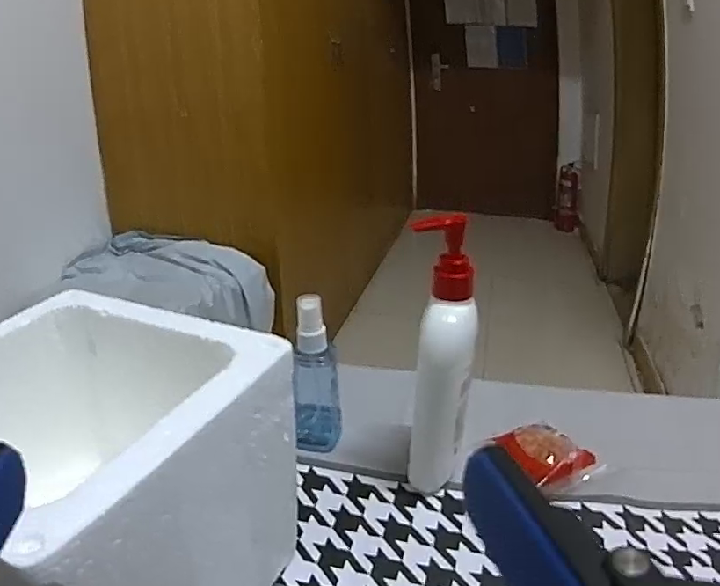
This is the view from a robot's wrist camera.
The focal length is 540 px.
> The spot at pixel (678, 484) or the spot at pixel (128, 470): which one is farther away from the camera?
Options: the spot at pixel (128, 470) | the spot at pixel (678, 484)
the spot at pixel (678, 484)
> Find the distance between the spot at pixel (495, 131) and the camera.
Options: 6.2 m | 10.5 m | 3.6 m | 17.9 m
3.6 m
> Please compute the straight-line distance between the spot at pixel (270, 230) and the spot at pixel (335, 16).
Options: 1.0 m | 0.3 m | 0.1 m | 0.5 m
1.0 m
